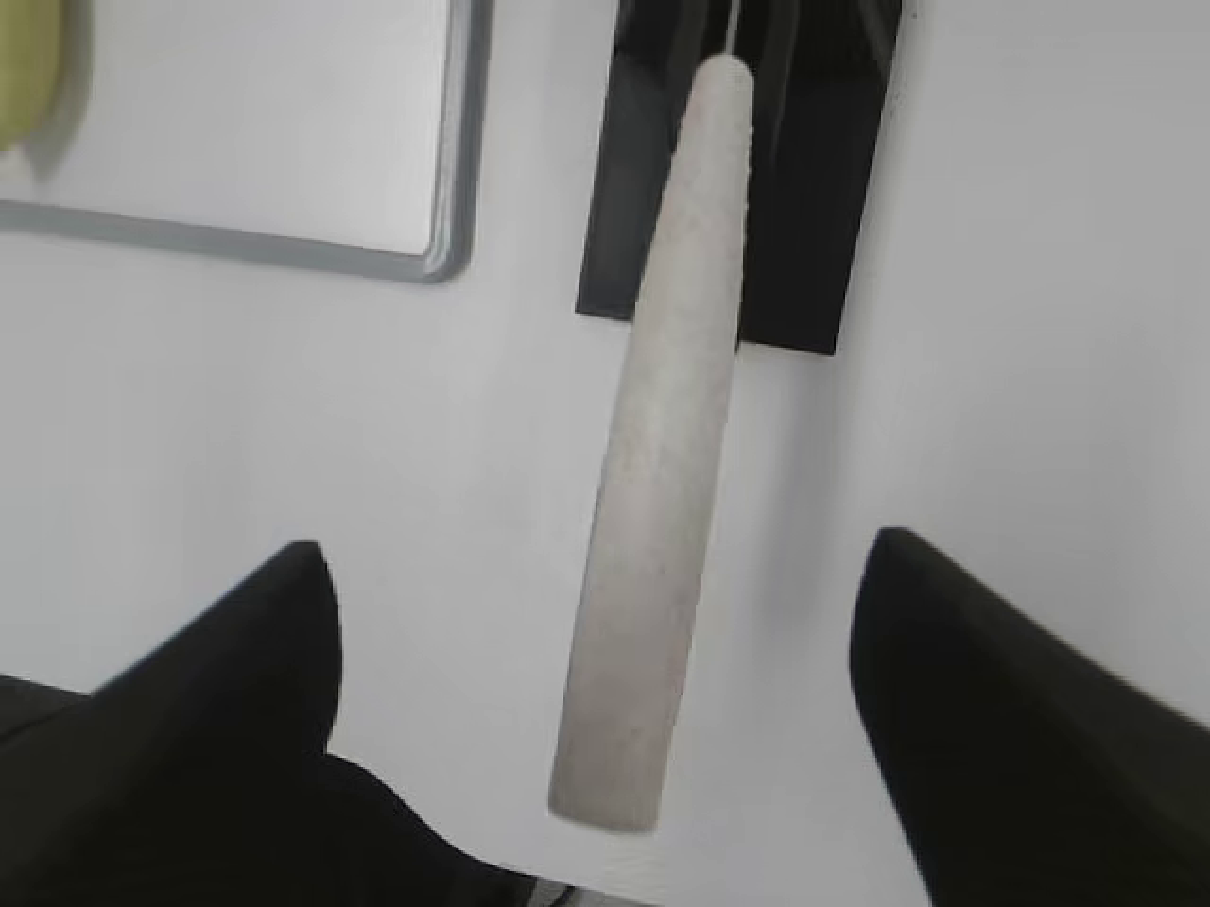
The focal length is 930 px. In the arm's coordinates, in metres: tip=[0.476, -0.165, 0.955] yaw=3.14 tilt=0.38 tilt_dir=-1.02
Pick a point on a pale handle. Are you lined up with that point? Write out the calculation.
Pale handle: at (651, 473)
Going straight down, the gripper lands at: (629, 564)
Offset right in the image ≈ 0.003 m
Offset up in the image ≈ 0.015 m
Image right, in the arm's axes = (cos(yaw), sin(yaw)) = (cos(3.14), sin(3.14)) = (-1.000, 0.002)
Image up, in the arm's axes = (-sin(yaw), cos(yaw)) = (-0.002, -1.000)
Move = offset right · image right + offset up · image up = 0.003 · (-1.000, 0.002) + 0.015 · (-0.002, -1.000) = (-0.003, -0.015) m
Goal = tip + move = (0.476, -0.165) + (-0.003, -0.015) = (0.473, -0.180) m
Distance to move = √((-0.003)² + (-0.015)²) = 0.015 m
Lined up (within 0.02 m)? 0.015 < 0.02, so yes
